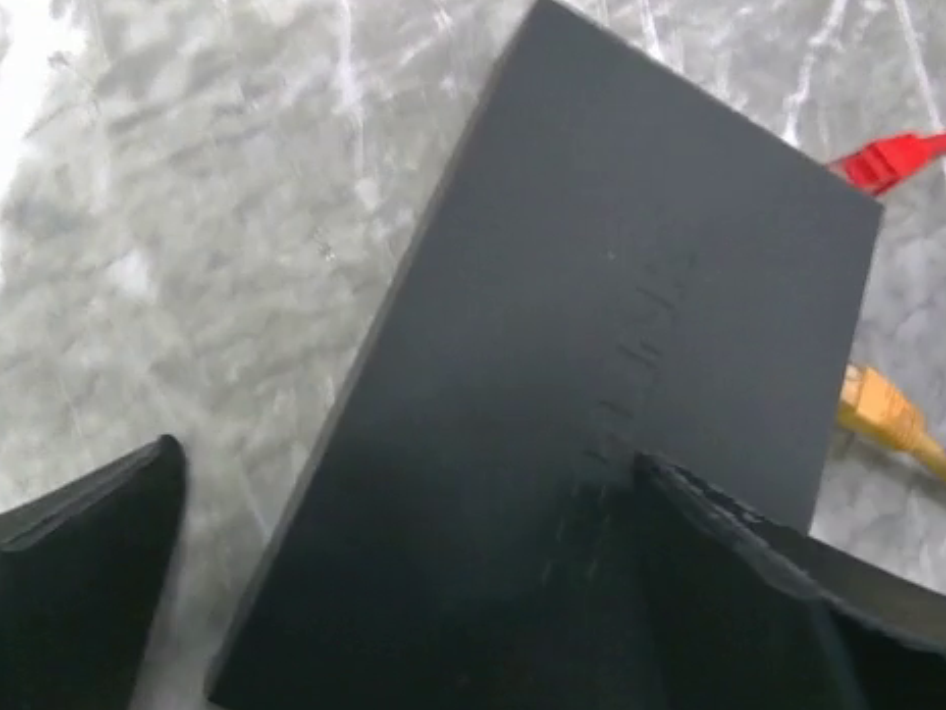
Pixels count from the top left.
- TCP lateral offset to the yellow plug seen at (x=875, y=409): right by 111 mm
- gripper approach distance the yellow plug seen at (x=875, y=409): 34 mm
